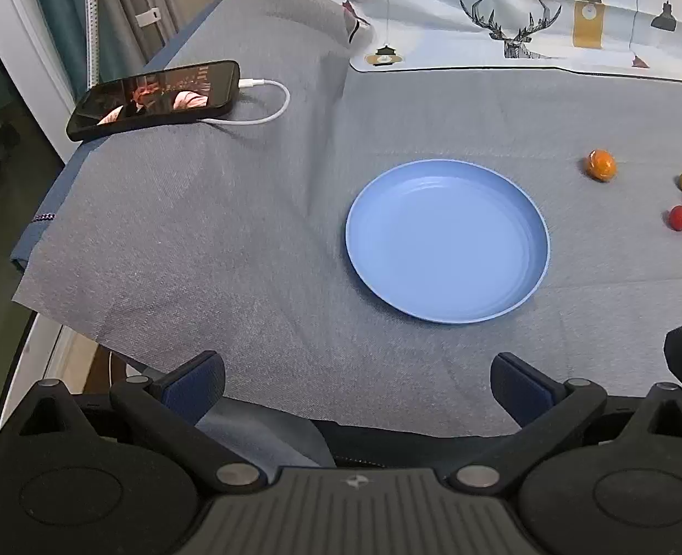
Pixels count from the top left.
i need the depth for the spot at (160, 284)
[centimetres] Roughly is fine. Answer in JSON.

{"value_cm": 25}

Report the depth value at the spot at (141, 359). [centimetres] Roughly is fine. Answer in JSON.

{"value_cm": 23}

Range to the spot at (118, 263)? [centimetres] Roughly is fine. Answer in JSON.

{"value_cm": 24}

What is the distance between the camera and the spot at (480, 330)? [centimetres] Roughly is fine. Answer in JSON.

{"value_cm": 35}

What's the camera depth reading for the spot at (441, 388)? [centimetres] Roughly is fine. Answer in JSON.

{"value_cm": 33}

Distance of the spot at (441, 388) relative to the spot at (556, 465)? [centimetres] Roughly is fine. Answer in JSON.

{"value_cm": 28}

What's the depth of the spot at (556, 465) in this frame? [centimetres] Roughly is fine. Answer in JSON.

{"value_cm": 6}

